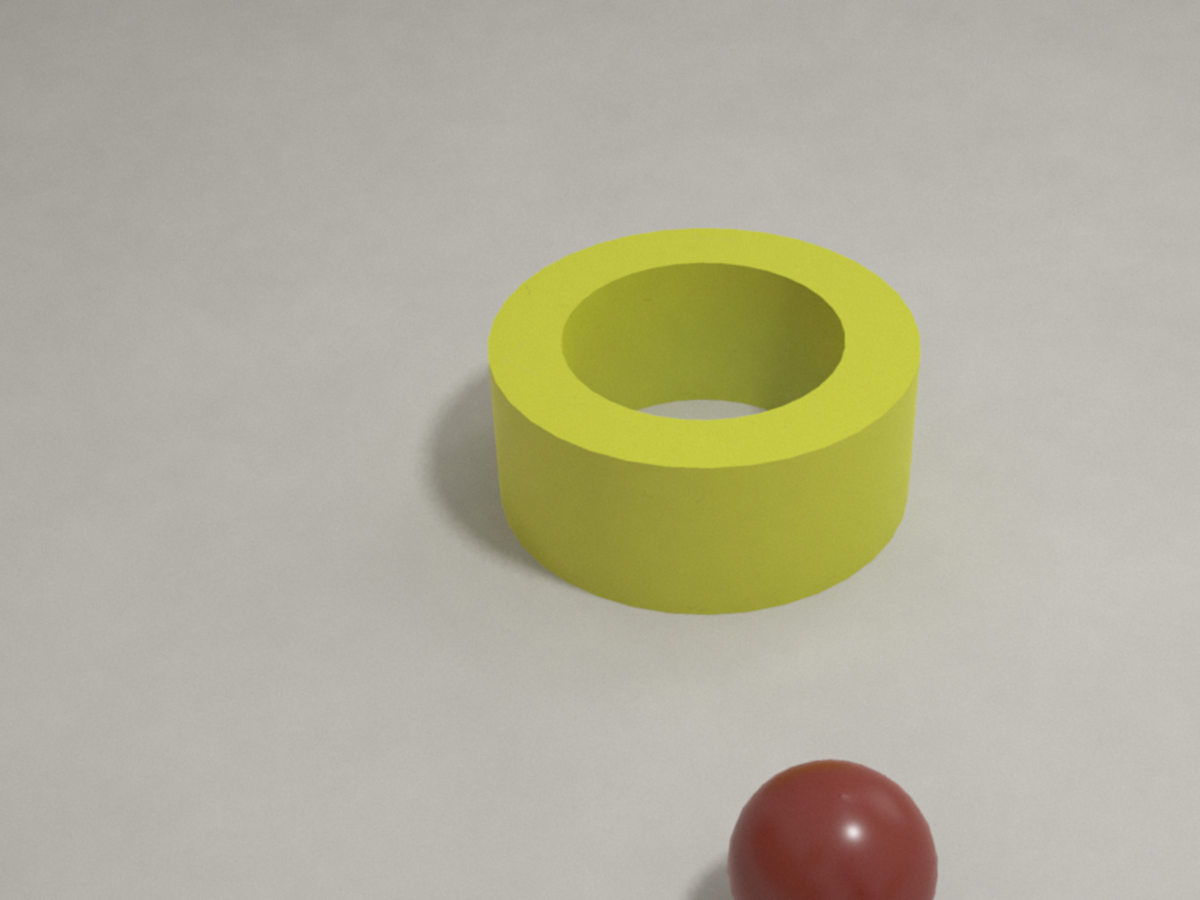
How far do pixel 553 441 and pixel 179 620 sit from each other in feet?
0.363

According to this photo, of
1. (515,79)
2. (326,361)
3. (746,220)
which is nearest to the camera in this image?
(326,361)

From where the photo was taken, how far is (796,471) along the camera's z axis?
432mm

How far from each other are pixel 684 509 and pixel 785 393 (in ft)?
0.311

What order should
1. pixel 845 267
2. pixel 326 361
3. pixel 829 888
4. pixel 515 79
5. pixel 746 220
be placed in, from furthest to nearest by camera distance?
pixel 515 79 → pixel 746 220 → pixel 326 361 → pixel 845 267 → pixel 829 888

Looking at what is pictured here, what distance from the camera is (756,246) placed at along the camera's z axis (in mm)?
508

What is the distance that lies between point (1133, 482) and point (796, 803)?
0.190 metres

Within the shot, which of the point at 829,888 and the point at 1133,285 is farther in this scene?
the point at 1133,285

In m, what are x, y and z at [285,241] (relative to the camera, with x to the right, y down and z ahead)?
(-0.110, -0.073, 0.616)

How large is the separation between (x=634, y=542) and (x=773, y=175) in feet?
0.782

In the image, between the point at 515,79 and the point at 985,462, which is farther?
the point at 515,79

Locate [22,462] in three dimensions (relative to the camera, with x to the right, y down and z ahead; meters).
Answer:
(-0.170, 0.004, 0.518)

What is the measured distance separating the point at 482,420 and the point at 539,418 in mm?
84

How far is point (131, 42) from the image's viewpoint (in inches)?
29.78

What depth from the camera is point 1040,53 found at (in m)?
0.715

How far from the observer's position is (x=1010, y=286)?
57.6 cm

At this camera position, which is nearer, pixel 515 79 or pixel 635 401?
pixel 635 401

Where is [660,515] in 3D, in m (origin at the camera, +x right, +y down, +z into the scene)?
(0.015, 0.016, 0.437)

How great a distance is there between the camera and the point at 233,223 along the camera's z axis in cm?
62.8

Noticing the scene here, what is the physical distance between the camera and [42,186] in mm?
655

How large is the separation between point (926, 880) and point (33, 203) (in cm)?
43.8

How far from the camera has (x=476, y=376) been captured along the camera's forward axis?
1.790 feet

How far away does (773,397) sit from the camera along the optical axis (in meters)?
0.522
